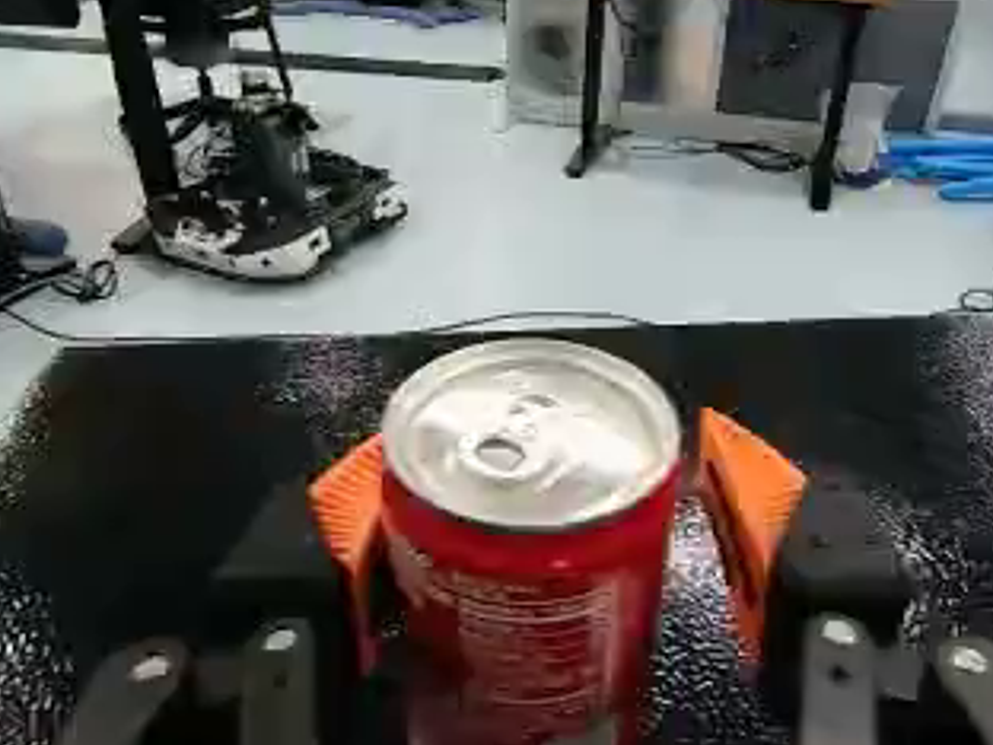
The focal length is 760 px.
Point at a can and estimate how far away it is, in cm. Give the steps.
Position in the image: (529, 447)
Opposite edges: (402, 595), (660, 595)
Size in pixels = 660 - 402 = 258 px
True size ≈ 4.7 cm
Depth = focal length × true size / size in pixels = 760 × 4.7 / 258 = 13.8 cm
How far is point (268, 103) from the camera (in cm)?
204.6
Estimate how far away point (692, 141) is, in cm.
318.8
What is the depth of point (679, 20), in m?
2.95
